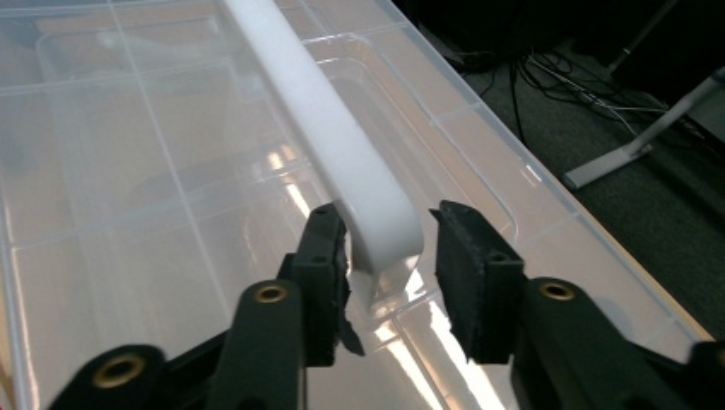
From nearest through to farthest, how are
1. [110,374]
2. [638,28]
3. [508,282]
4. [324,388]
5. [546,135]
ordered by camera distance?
1. [110,374]
2. [508,282]
3. [324,388]
4. [546,135]
5. [638,28]

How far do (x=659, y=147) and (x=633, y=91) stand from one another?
1.078 ft

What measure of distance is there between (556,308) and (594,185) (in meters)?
1.526

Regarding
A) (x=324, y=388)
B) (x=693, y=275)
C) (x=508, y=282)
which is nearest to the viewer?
(x=508, y=282)

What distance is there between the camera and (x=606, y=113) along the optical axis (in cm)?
158.4

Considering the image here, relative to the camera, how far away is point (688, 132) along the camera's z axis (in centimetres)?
158.1

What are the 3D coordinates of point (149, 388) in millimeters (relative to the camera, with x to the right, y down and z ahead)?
(-28, 25, 50)

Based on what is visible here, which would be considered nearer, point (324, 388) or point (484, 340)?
point (484, 340)

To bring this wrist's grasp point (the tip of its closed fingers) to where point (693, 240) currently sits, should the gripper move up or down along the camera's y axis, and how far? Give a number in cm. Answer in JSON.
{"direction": "down", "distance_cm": 11.0}

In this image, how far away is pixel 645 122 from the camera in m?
1.576

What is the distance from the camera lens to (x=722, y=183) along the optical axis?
1.469 meters

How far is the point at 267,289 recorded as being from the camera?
0.070 m

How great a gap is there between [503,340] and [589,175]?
1483 millimetres

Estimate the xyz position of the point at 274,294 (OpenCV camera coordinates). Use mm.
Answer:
(-16, 17, 70)

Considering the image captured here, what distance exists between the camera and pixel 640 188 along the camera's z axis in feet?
4.521

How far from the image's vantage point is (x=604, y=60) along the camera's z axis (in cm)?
175.1

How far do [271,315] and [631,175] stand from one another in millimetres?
1717

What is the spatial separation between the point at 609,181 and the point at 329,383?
1475mm

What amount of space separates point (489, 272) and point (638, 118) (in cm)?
194.5

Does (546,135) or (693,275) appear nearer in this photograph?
(693,275)

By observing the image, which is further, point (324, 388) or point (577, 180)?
point (577, 180)

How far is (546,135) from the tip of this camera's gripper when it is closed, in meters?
1.542

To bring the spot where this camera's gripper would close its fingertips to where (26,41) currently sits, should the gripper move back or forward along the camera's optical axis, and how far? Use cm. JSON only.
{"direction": "forward", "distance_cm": 20.3}

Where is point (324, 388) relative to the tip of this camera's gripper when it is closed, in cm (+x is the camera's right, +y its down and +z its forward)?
(-3.5, 11.8, 14.2)

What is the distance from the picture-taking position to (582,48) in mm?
1798

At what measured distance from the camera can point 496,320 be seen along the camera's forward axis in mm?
76

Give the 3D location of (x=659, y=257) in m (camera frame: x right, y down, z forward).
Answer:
(0.992, 0.169, 1.224)
